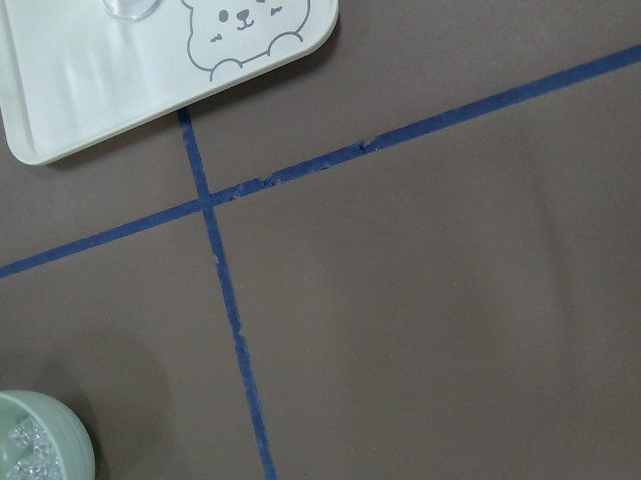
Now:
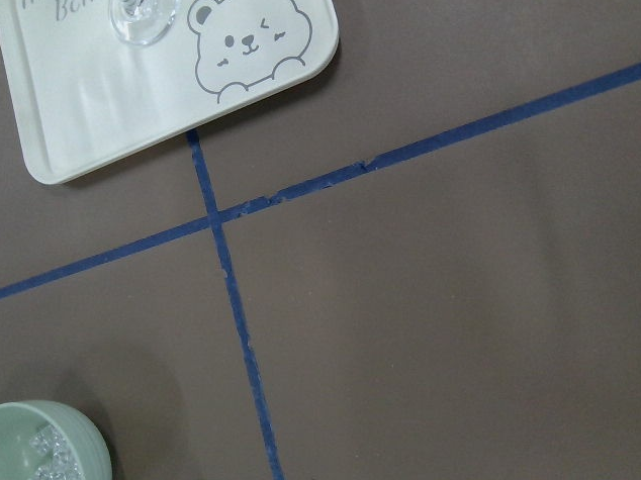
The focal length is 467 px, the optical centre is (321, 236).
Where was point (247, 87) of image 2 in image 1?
[241, 64]
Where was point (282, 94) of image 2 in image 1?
[278, 71]
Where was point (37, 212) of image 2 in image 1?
[20, 195]
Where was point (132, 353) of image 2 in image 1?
[118, 342]
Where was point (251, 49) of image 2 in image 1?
[246, 24]
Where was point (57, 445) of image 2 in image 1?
[37, 437]
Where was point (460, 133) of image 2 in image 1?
[464, 113]
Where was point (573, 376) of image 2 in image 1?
[579, 367]
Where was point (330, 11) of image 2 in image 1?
out of view
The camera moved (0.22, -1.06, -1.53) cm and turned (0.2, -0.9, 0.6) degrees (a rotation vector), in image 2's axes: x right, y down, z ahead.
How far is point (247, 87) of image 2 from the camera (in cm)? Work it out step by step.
Same point in image 1: (241, 64)
Lens distortion: small
Without the rotation = (241, 64) rotated by (-0.2, 0.9, -0.6) degrees = (247, 67)
Disparity in y = 67 − 87 = -20 px
Pixels from centre = 67 − 236 = -169 px
Depth = (focal length × move down − pixels from centre × move ahead) / disparity = (467 × (-1.06) − (-169) × (-1.53)) / (-20) = (-495.02 − 258.57) / (-20) = -753.59 / (-20) = 37.7 cm
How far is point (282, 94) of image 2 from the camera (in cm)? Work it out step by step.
Same point in image 1: (278, 71)
Lens distortion: small
Without the rotation = (278, 71) rotated by (-0.2, 0.9, -0.6) degrees = (284, 73)
Disparity in y = 73 − 94 = -21 px
Pixels from centre = 73 − 236 = -163 px
Depth = (focal length × move down − pixels from centre × move ahead) / disparity = (467 × (-1.06) − (-163) × (-1.53)) / (-21) = (-495.02 − 249.39) / (-21) = -744.41 / (-21) = 35.4 cm
